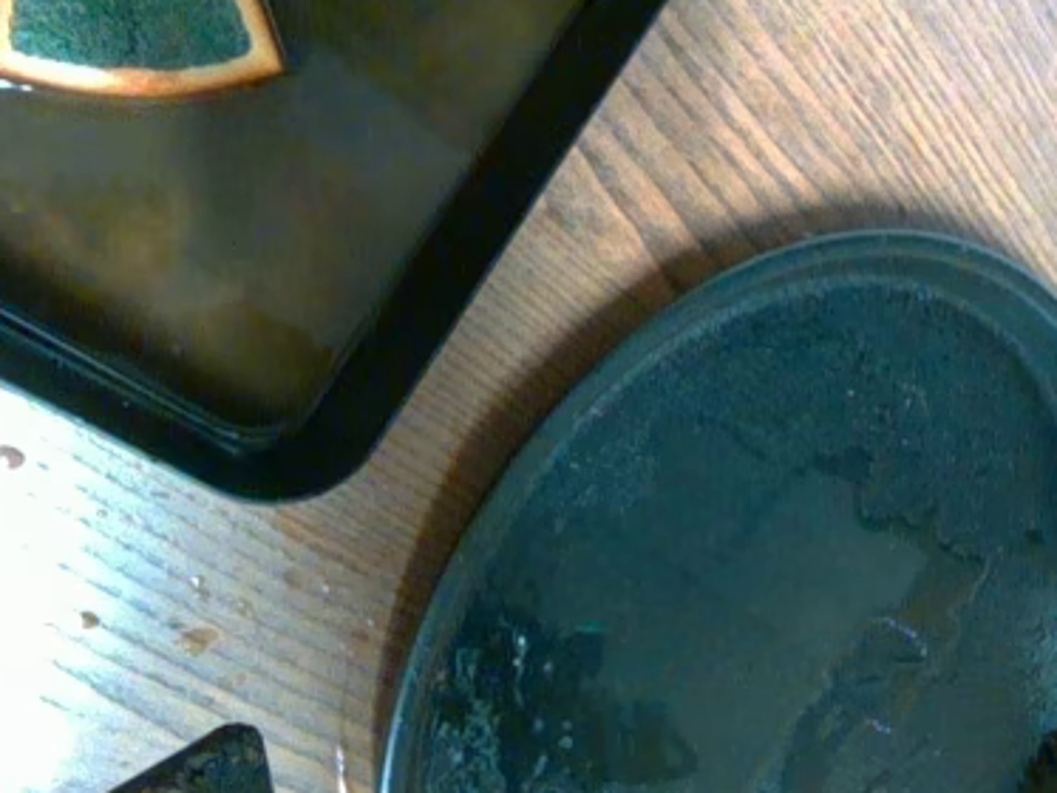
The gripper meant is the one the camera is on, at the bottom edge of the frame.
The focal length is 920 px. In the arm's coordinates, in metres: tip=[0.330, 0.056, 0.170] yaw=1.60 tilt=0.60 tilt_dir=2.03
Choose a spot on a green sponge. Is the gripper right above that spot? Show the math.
Green sponge: at (126, 9)
Going straight down, the gripper lands at: (313, 474)
Error right in the picture ≈ -0.030 m
Error up in the picture ≈ 0.099 m
Picture right, in the arm's axes = (cos(yaw), sin(yaw)) = (cos(1.60), sin(1.60)) = (-0.029, 1.000)
Picture up, in the arm's axes = (-sin(yaw), cos(yaw)) = (-1.000, -0.029)
Move = error right × picture right + error up × picture up = -0.030 × (-0.029, 1.000) + 0.099 × (-1.000, -0.029) = (-0.098, -0.033) m
Target = tip + move = (0.330, 0.056) + (-0.098, -0.033) = (0.232, 0.023) m
Length of the move = √((-0.098)² + (-0.033)²) = 0.103 m
Lined up (within 0.02 m)? 0.103 ≥ 0.02, so no
